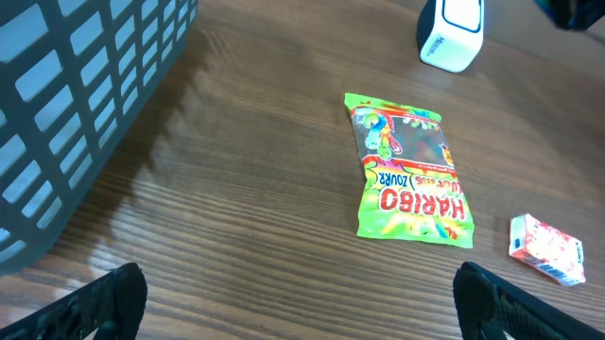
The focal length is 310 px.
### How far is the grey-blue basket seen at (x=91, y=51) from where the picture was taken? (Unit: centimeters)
17.2

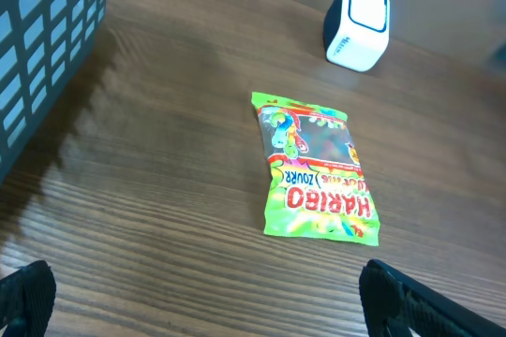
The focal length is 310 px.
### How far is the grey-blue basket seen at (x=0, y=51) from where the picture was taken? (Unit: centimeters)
17.2

